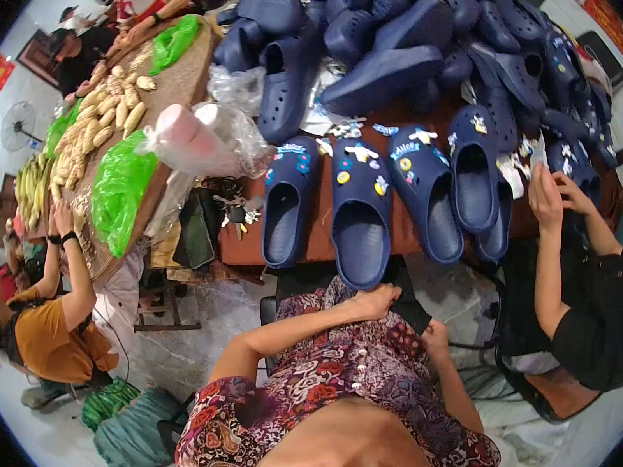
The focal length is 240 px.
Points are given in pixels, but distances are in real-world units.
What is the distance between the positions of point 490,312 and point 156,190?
3.842 feet

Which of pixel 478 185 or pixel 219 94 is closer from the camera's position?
pixel 478 185

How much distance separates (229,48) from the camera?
431 mm

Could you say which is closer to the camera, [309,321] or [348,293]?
[309,321]

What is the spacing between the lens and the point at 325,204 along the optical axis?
0.514m

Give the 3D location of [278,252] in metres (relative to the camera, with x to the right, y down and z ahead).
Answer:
(-0.067, 0.039, 0.479)

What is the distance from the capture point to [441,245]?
1.398ft

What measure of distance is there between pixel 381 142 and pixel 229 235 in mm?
413

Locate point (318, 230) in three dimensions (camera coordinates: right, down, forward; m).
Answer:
(0.015, -0.006, 0.506)

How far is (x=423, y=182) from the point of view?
40.5 centimetres

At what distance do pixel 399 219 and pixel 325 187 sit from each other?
6.81 inches

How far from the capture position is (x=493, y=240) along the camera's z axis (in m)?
0.417

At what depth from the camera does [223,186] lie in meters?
0.544

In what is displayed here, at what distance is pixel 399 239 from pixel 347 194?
6.18 inches

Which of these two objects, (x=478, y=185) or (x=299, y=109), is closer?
(x=478, y=185)

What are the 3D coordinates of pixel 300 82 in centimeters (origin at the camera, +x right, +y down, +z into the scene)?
(-2.9, -35.8, 48.8)

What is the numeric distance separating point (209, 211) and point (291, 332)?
33.1cm

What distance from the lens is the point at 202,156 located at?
425 millimetres

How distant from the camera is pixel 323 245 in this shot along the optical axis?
503 millimetres

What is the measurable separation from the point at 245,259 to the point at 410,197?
374 millimetres

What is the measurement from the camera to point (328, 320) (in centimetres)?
42.8
